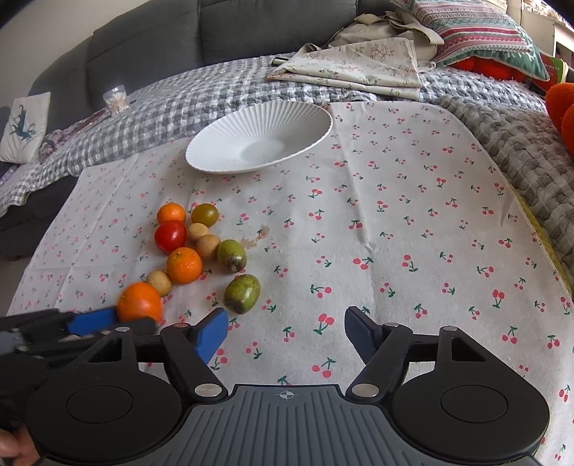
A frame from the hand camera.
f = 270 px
Q: Suppose the mandarin at 184,266 gets bumped rightward in the photo. Does that move it toward the centre?
A: yes
Q: Where, right or left, would the mandarin at 184,266 be in a top-bottom flipped copy of the picture?
A: left
